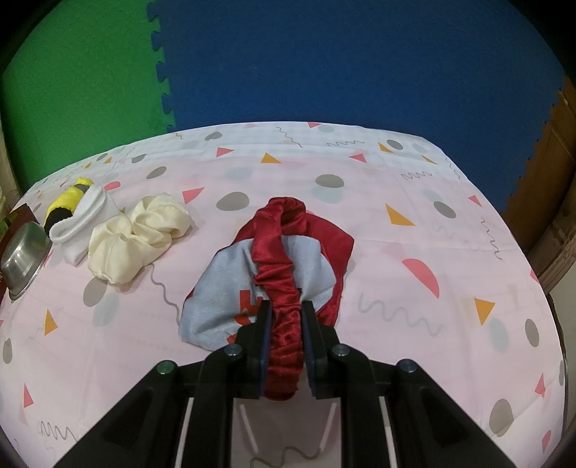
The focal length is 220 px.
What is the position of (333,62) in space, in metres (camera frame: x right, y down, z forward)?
(0.090, -0.336, 0.286)

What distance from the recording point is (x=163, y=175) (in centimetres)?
25.1

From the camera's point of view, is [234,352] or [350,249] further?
[350,249]

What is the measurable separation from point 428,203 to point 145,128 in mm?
540

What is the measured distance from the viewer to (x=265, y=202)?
0.673ft

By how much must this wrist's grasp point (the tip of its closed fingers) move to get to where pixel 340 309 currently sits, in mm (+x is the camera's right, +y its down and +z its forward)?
(35, 2, 5)

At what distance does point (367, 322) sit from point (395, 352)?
28 millimetres

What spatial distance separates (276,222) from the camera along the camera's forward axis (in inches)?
5.02

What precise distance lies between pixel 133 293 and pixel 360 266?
17.3cm

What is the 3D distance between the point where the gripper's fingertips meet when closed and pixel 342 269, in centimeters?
4.5

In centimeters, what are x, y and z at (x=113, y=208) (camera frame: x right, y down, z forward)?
(-18.0, -4.3, 18.1)

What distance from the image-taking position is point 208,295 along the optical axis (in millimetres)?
120

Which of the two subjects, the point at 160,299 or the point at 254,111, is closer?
the point at 160,299

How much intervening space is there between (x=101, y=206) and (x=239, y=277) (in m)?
0.176

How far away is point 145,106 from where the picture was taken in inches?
12.92

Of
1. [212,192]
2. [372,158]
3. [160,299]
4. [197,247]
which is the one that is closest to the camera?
[160,299]

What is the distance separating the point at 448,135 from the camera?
35.2cm

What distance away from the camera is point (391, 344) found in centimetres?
11.6

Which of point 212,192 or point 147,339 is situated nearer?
point 147,339

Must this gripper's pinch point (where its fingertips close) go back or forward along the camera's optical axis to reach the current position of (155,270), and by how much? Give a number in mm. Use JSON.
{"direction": "forward", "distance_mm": 24}

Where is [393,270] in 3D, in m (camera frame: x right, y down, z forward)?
(0.083, 0.016, 0.153)

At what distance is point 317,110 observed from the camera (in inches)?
14.05

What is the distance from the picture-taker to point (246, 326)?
96 millimetres

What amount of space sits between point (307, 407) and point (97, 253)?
0.627ft

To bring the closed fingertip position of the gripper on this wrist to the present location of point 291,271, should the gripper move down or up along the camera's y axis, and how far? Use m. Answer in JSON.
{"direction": "up", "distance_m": 0.024}

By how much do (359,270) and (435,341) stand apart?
77 mm

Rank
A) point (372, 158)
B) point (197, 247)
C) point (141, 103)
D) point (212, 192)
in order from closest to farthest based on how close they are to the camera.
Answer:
1. point (197, 247)
2. point (212, 192)
3. point (372, 158)
4. point (141, 103)
